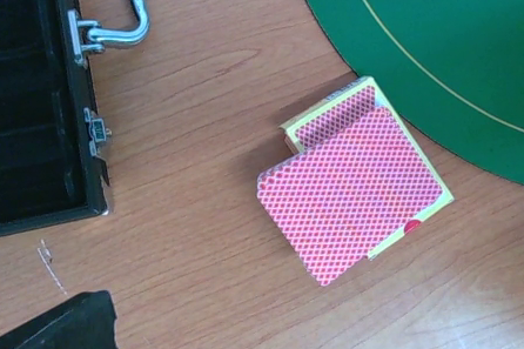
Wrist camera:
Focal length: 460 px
Question: If the fingers spread to 2 in, is the red-backed deck too wide for them? Answer yes or no.
Answer: Yes.

Question: Must the red-backed deck go left or right to be in the horizontal centre of the picture?
Answer: left

Question: Toward the black case at (12, 84): must the red-backed deck shift left or right in the frame?
Answer: left

